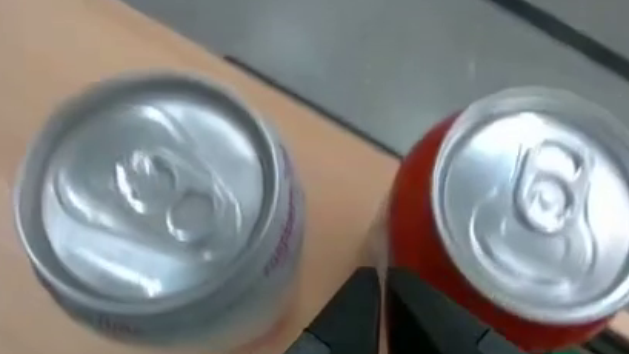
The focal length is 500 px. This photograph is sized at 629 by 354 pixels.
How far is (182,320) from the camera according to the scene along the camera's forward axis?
0.336 feet

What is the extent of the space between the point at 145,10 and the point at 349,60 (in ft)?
1.965

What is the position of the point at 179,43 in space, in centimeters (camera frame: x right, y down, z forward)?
(-6.9, -6.8, 26.7)

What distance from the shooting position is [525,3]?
4.990 feet

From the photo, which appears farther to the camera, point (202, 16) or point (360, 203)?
point (202, 16)

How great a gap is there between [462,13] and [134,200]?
1558 mm

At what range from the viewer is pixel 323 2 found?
4.938 ft

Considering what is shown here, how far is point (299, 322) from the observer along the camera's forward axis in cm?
21.5

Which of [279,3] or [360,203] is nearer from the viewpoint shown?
[360,203]

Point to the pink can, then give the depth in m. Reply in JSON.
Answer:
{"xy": [154, 219], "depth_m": 0.104}

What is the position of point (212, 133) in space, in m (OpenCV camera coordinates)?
(-0.022, -0.010, 0.113)

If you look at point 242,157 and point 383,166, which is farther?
point 383,166

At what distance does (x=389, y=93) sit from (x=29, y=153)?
133.2cm

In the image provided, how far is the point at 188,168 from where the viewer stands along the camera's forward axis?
0.354 feet

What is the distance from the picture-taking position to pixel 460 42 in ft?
4.800

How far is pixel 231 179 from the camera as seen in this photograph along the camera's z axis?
0.109m

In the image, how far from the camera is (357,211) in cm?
23.5

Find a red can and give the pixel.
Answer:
(554, 219)
